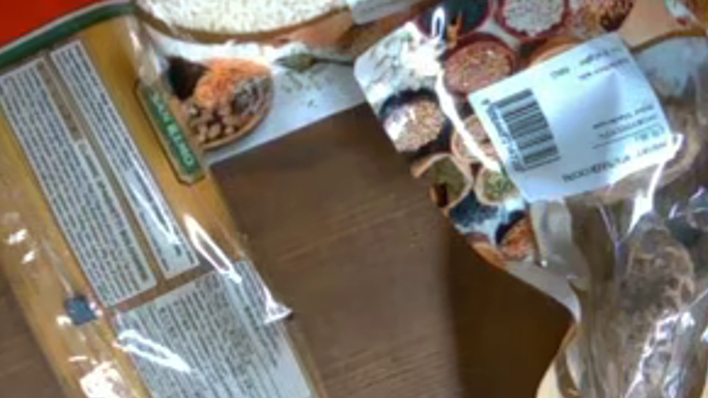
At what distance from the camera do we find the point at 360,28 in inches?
9.62

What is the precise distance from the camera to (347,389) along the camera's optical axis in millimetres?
287

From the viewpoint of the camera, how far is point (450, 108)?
0.234 metres

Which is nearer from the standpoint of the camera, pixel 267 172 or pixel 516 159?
pixel 516 159

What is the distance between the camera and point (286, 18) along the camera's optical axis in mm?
239

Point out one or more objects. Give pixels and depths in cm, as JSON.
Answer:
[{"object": "pasta packet", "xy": [142, 286], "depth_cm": 23.3}]

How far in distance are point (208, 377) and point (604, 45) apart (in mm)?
149

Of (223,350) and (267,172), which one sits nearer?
(223,350)

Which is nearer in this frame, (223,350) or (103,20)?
(103,20)

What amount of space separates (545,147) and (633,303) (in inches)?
2.01

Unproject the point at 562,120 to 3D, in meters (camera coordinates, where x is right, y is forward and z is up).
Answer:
(0.060, 0.231, 0.023)

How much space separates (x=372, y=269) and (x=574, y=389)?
0.249 ft

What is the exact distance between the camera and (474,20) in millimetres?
224

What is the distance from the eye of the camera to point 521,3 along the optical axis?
0.731 ft

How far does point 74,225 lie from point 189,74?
59 millimetres

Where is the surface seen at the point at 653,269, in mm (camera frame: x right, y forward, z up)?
(86, 236, -20)

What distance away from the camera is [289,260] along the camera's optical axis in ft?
0.914

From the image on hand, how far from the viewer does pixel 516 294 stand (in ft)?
0.928
